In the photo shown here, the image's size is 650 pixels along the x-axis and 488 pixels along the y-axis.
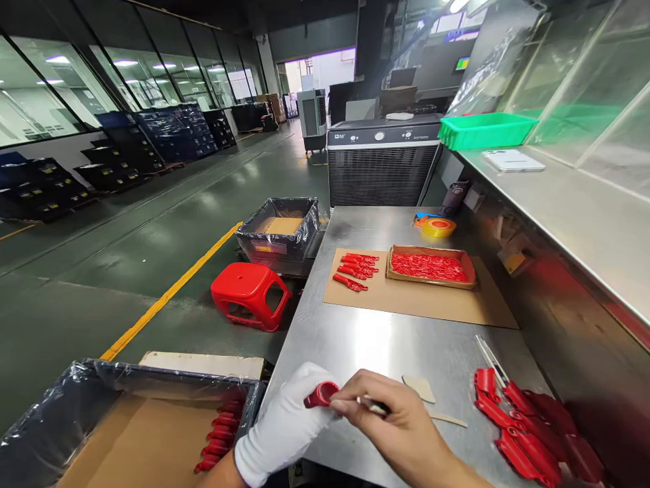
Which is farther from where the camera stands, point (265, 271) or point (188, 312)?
point (188, 312)

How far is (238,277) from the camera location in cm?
117.8

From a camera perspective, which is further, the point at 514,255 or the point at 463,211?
the point at 463,211

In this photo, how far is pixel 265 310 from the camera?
1190mm

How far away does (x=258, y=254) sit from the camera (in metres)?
1.255

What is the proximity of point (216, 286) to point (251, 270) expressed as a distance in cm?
23.1

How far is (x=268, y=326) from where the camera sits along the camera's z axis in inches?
51.38

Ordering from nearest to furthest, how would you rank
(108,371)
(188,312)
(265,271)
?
(108,371) < (265,271) < (188,312)

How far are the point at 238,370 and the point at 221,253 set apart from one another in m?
1.490

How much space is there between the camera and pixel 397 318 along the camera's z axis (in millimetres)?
625

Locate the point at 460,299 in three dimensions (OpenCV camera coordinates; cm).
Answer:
(38.4, 21.2, 67.4)

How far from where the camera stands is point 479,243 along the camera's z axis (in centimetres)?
85.1

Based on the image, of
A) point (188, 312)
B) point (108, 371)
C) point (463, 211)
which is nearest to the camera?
point (108, 371)

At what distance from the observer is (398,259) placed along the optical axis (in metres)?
0.812

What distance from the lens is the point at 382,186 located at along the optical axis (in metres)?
1.434

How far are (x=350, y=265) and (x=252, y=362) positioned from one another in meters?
0.596

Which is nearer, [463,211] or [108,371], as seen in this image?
[108,371]

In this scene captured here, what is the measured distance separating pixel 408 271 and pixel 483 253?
280 mm

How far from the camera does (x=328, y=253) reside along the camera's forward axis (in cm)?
87.6

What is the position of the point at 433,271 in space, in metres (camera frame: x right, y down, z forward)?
(0.349, 0.122, 0.761)

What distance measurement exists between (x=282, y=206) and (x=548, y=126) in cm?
122.5

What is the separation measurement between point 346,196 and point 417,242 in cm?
77.2

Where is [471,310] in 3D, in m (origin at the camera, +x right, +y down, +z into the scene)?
(0.396, 0.245, 0.648)
